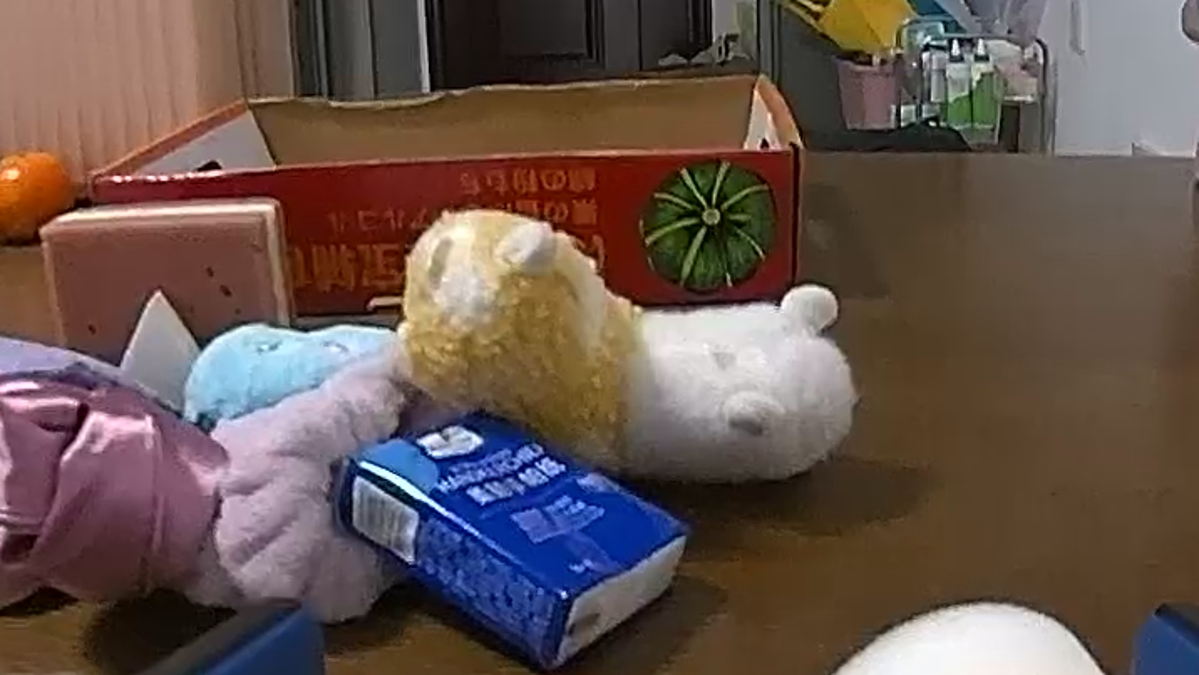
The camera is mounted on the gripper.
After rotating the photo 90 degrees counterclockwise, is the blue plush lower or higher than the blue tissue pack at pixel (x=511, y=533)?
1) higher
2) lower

2) lower

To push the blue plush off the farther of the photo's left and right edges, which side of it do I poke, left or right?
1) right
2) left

2) left

